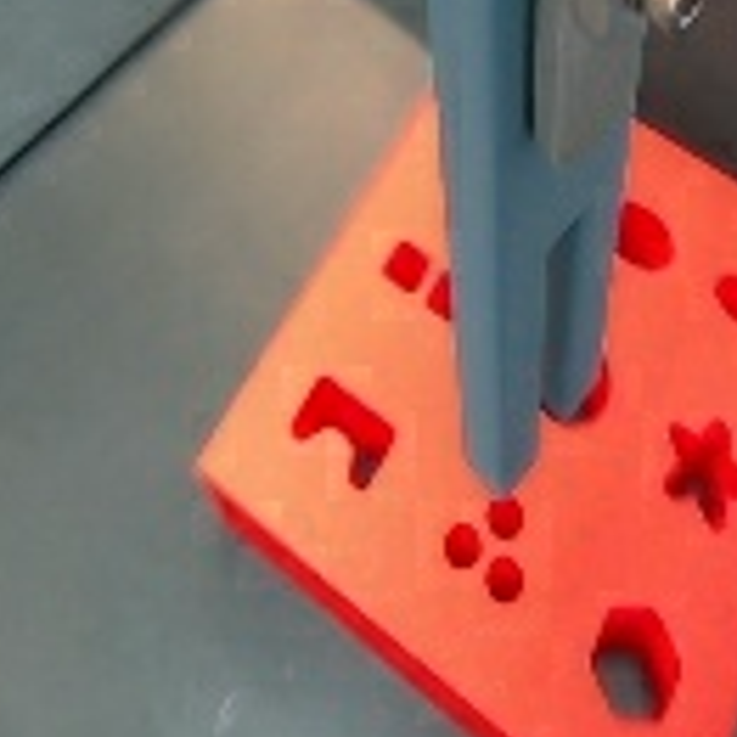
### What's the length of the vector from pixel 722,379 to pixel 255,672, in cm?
That's roughly 23.1 centimetres.

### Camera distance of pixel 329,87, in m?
It's about 0.524 metres away.

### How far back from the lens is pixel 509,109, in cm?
13.9 centimetres, roughly.

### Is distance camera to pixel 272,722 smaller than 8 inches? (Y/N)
N

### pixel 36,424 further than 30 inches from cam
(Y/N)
N

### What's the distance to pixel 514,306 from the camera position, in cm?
Close to 17.7 centimetres.

